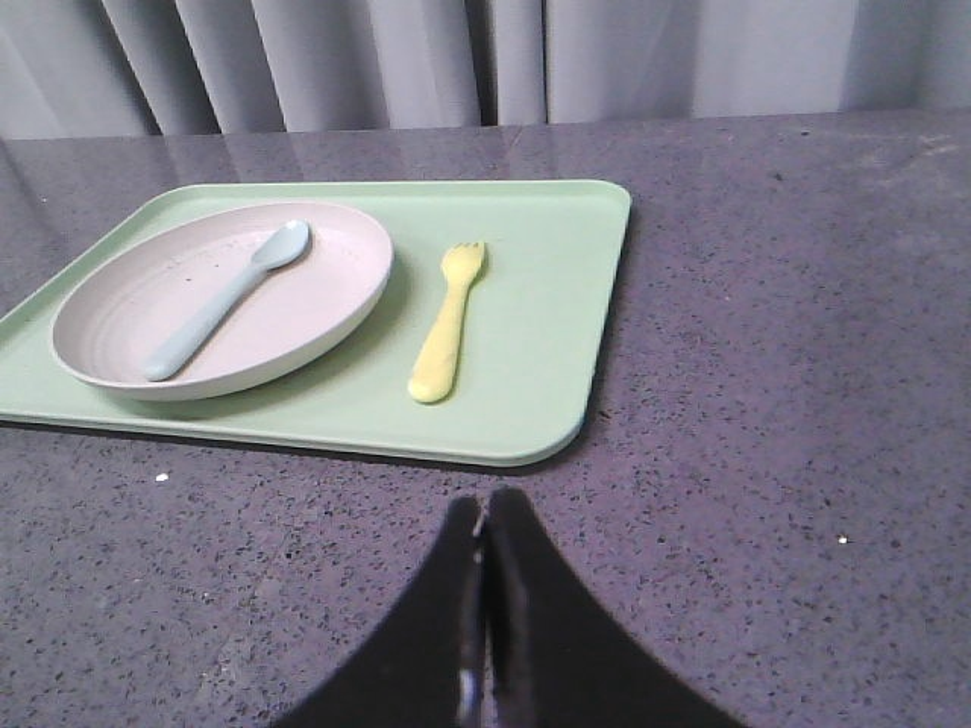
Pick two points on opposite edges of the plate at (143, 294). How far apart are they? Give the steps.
Real span: about 19.0 cm
Opposite edges: (57, 358), (392, 247)
Span in pixels = sqrt((392 - 57)^2 + (358 - 247)^2) = 353 px
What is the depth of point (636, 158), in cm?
56.4
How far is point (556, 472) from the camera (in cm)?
32.6
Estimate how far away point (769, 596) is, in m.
0.266
